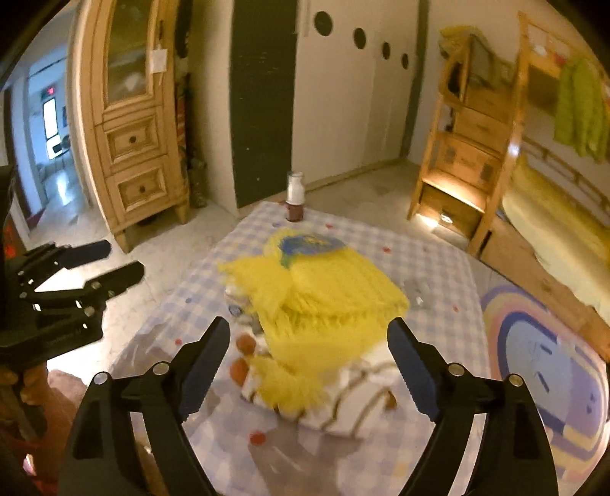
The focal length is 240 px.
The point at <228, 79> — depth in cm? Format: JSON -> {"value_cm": 74.5}
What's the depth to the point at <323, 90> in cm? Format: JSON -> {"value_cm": 111.3}
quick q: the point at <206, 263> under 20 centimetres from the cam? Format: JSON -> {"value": false}
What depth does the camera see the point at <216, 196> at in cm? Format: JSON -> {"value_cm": 129.6}
